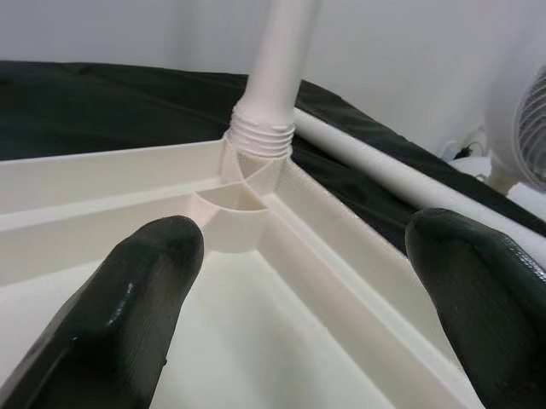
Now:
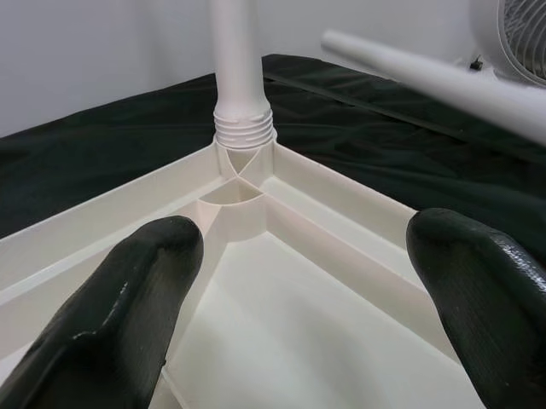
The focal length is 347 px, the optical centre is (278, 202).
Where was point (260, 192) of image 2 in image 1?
[265, 207]
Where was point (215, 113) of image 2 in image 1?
[236, 109]
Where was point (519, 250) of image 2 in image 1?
on the gripper
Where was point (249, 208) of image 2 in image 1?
[247, 220]
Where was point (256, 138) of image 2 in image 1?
[271, 148]
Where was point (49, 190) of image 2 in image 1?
[23, 129]
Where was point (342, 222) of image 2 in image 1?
[340, 265]
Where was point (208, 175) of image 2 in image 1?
[208, 170]
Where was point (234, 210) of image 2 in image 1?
[229, 217]
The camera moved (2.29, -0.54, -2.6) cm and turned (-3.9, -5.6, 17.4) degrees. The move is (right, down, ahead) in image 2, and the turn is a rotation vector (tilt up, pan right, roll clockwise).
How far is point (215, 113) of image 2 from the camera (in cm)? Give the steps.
In image 1: (236, 109)
Lens distortion: small
Without the rotation = (236, 109) rotated by (3.9, 5.6, -17.4) degrees = (240, 97)
Parallax in x = 240 - 215 = 25 px
Pixels from centre = 240 - 278 = -38 px
Depth = (focal length * move right - pixels from centre * move ahead) / parallax = (347 * 2.29 - (-38) * (-2.6)) / 25 = (794.63 - 98.8) / 25 = 695.83 / 25 = 27.8 cm
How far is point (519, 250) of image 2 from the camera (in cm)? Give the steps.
In image 1: it moves with the camera, so can't triangulate
Depth by eye ≈ 6.8 cm
